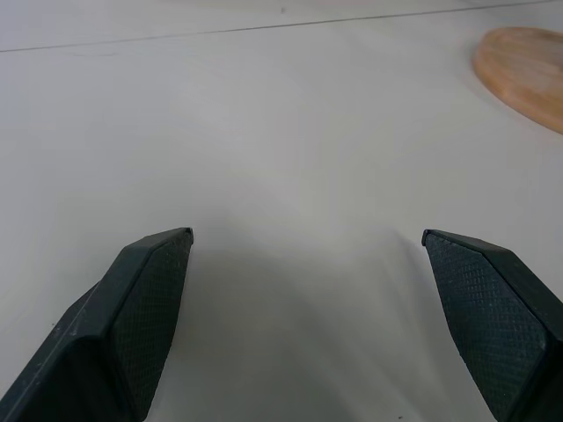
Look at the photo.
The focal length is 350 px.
**Question:** Which is the more faraway one, the spot at [453, 324] or the spot at [286, 275]?
**Answer:** The spot at [286, 275]

**Question:** What's the 3D distance the spot at [244, 292] to the spot at [548, 78]?
**Answer:** 223 mm

**Question:** What's the distance from my viewpoint to the spot at [235, 318]?
**Answer:** 96 mm

